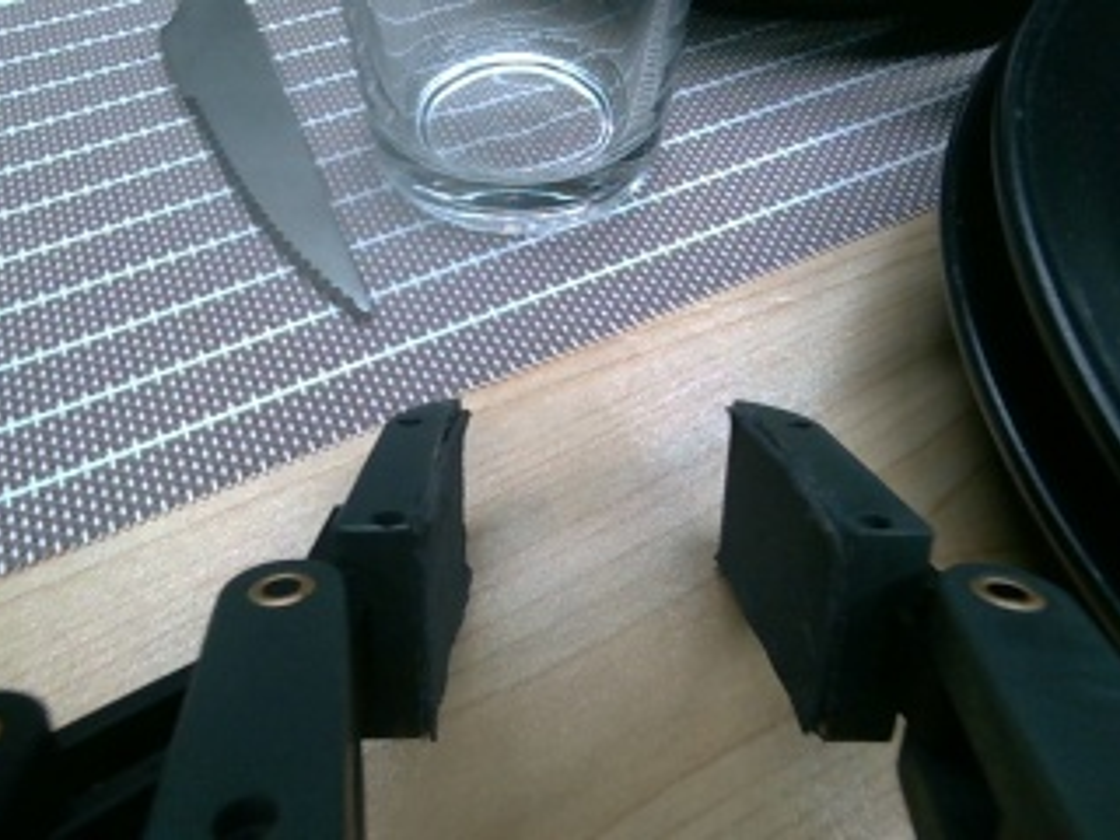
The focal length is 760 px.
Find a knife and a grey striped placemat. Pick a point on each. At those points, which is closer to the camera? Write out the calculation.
Knife: pixel (218, 64), depth ≈ 16.7 cm
Grey striped placemat: pixel (103, 358), depth ≈ 12.7 cm
Comparison: 12.7 < 16.7
Closer to the camera: grey striped placemat
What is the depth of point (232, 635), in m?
0.062
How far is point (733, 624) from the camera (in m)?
0.105
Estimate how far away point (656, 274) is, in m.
0.138
